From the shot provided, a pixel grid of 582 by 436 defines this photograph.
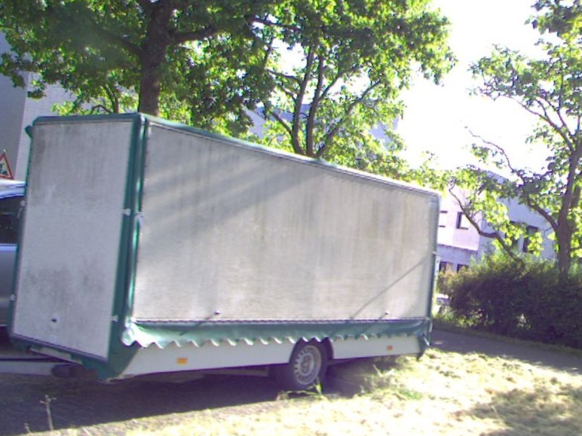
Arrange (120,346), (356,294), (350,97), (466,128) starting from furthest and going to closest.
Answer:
(350,97)
(466,128)
(356,294)
(120,346)

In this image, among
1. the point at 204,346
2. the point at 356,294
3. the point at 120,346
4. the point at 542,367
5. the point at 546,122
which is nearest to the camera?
the point at 120,346

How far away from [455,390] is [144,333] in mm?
3861

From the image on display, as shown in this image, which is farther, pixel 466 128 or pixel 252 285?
pixel 466 128

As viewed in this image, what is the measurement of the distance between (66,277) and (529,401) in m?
5.02

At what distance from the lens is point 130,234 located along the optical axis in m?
5.86

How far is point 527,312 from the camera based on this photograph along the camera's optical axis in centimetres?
1640

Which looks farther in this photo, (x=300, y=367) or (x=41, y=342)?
(x=300, y=367)

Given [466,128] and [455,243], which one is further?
[455,243]

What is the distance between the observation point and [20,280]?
6779mm

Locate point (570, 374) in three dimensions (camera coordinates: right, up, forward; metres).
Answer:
(4.70, -2.55, 11.90)

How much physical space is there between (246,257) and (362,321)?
1.82 m

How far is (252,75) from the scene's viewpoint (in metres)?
18.4

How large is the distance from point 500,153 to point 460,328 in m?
4.36

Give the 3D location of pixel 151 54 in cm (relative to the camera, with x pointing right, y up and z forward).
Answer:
(-243, 282, 1423)

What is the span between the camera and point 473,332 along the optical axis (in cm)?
1708

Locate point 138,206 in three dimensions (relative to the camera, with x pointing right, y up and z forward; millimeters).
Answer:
(-1111, 71, 5862)

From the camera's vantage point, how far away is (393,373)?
7.98 m

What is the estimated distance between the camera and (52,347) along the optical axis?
20.7 feet

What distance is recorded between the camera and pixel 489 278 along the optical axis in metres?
17.2

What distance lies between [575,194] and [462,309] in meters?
3.98

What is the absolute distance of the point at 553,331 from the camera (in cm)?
1675

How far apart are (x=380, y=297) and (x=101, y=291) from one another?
3.27 metres
